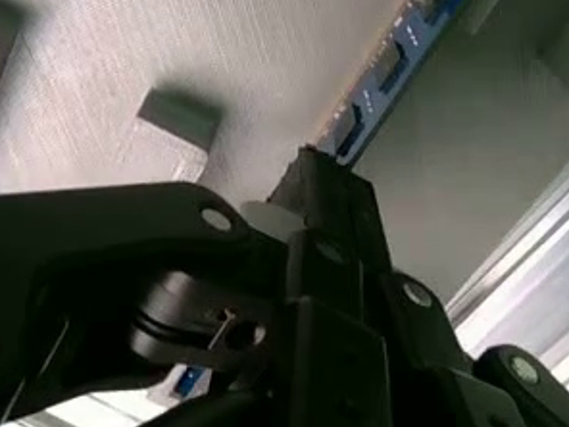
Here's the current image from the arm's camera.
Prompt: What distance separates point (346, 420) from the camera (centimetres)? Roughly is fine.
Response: 8

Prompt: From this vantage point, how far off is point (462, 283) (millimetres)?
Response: 194

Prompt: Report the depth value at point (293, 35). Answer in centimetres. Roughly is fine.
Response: 16

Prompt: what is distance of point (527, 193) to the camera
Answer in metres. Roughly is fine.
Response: 0.18

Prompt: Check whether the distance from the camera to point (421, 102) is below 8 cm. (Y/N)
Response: N

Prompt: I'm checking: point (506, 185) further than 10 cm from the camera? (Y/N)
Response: Y

